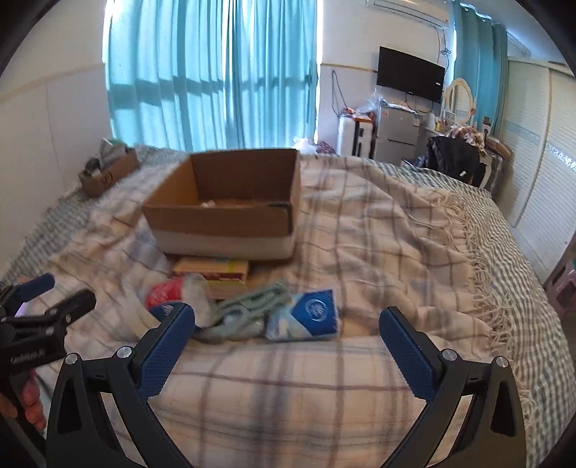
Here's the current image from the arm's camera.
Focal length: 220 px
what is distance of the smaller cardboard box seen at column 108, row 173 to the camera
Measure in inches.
Close to 20.7 in.
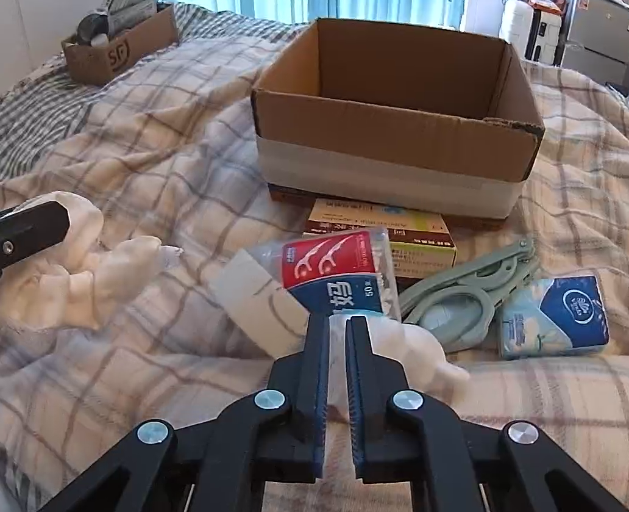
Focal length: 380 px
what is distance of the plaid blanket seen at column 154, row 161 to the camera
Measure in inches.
Close to 14.7 in.
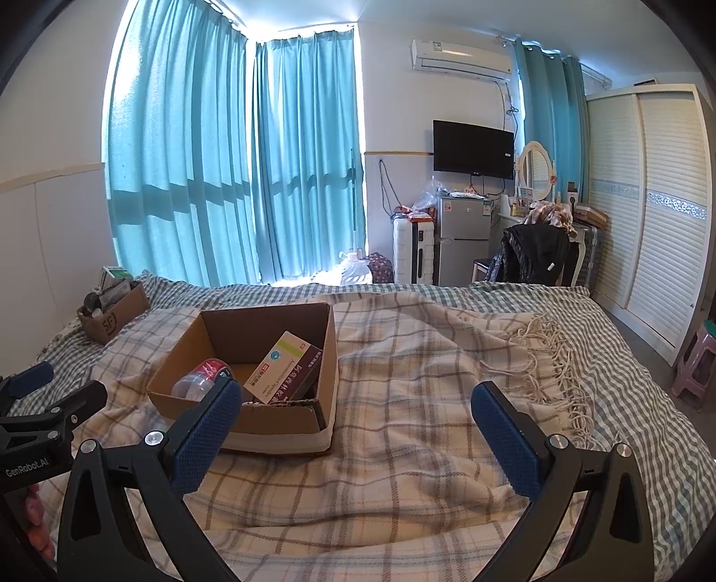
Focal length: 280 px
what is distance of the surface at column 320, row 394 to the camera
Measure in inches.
Close to 10.1 in.
